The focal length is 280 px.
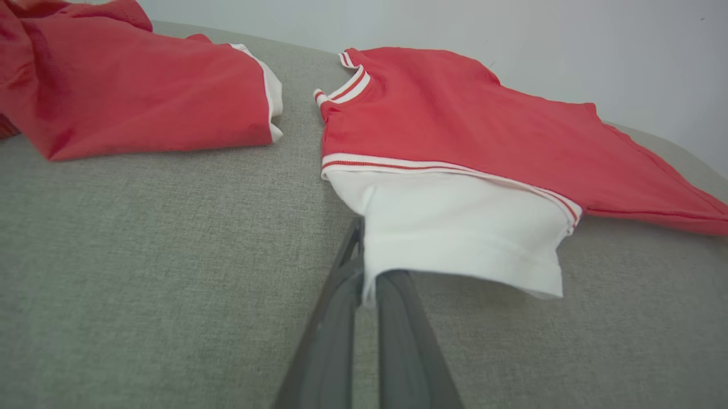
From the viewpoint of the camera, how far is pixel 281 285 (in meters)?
0.13

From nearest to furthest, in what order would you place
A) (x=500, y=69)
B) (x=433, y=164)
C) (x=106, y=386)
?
(x=106, y=386) < (x=433, y=164) < (x=500, y=69)

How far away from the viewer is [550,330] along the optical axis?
148 millimetres

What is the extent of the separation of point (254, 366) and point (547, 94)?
719 mm

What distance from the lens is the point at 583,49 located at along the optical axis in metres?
0.53

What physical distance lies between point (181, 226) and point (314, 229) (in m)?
0.07

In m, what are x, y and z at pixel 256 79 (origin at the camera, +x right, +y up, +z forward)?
(-0.070, 0.076, 0.180)

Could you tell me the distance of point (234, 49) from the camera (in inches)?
8.10

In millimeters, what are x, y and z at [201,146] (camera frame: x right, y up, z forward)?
(-94, 29, 159)

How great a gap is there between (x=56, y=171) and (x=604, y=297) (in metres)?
0.33

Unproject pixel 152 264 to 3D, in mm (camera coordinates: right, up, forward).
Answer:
(-96, -32, 124)

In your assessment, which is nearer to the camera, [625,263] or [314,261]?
[314,261]

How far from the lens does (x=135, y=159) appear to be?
0.507 ft

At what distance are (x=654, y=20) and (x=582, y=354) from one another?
2.300 feet

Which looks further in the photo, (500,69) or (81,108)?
(500,69)

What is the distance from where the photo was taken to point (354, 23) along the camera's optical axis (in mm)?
486

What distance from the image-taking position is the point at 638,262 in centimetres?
19.4

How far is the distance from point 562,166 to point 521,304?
5.65 inches

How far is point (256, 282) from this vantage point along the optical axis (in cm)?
12.9

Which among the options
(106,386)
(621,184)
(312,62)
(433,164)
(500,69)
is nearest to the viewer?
(106,386)

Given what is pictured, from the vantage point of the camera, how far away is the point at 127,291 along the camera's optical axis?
0.12 meters

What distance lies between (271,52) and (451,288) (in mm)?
290
